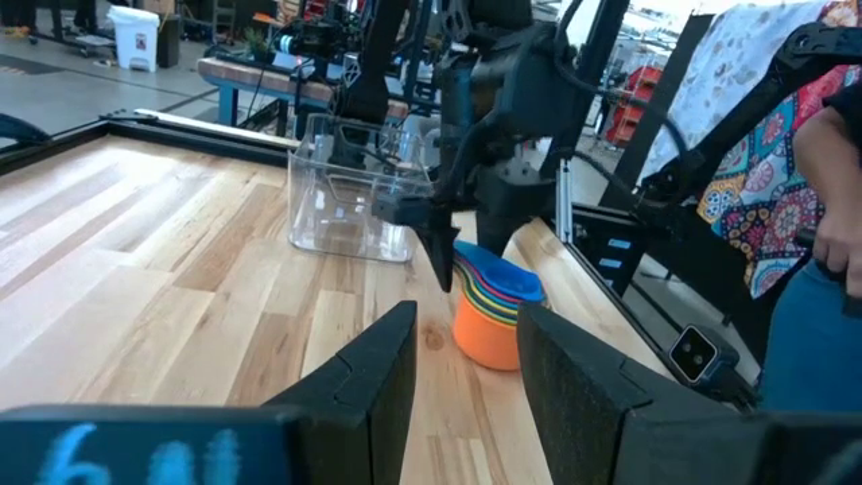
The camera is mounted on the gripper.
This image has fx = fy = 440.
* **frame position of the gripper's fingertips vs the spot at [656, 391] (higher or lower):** Higher.
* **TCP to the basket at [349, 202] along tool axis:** 37.1 cm.
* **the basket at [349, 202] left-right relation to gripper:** Left.
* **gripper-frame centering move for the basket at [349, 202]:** 10.4 cm left, 6.4 cm down.
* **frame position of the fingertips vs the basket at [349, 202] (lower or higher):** Lower.
